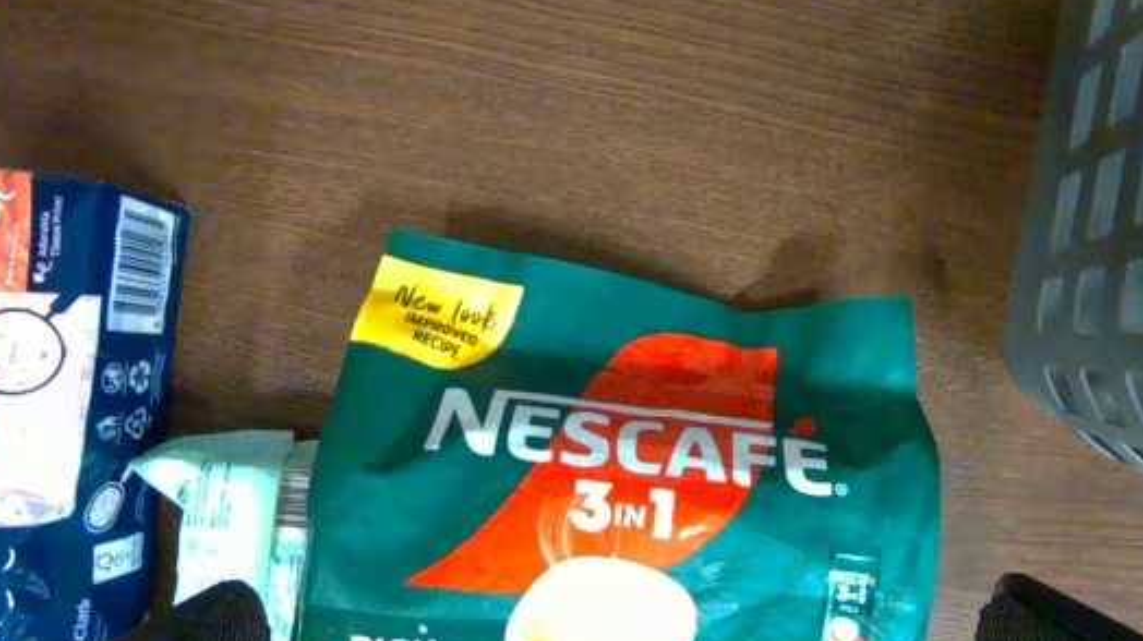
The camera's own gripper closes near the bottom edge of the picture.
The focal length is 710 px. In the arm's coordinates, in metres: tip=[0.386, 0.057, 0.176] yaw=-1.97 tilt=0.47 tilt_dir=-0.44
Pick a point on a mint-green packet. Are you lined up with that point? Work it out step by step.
Mint-green packet: at (624, 498)
Going straight down, the gripper lands at: (626, 483)
Error right in the image: about 0.000 m
Error up in the image: about -0.004 m
Image right, in the arm's axes = (cos(yaw), sin(yaw)) = (cos(-1.97), sin(-1.97)) = (-0.389, -0.921)
Image up, in the arm's axes = (-sin(yaw), cos(yaw)) = (0.921, -0.389)
Move = error right * image right + error up * image up = 0.000 * (-0.389, -0.921) + (-0.004) * (0.921, -0.389) = (-0.004, 0.002) m
Target = tip + move = (0.386, 0.057) + (-0.004, 0.002) = (0.382, 0.059) m
Length of the move = sqrt((-0.004)^2 + 0.002^2) = 0.004 m
Lined up (within 0.02 m)? 0.004 < 0.02, so yes
